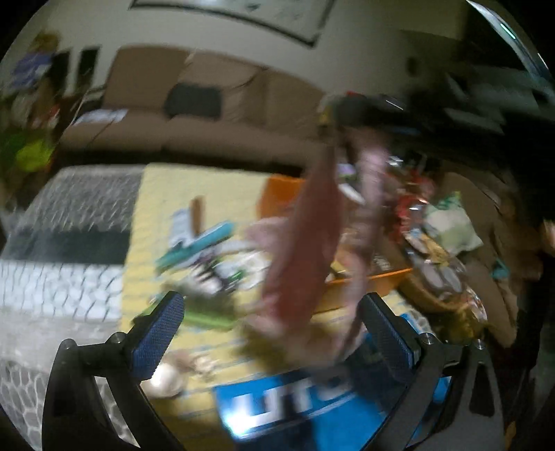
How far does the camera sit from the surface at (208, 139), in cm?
roughly 97.6 centimetres
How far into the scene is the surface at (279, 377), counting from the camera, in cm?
roughly 18.5 centimetres
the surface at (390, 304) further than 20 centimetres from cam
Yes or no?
yes
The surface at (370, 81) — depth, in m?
roughly 1.865 metres
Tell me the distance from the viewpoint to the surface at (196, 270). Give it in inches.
roughly 11.1 inches
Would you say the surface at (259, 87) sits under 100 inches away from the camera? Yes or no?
yes
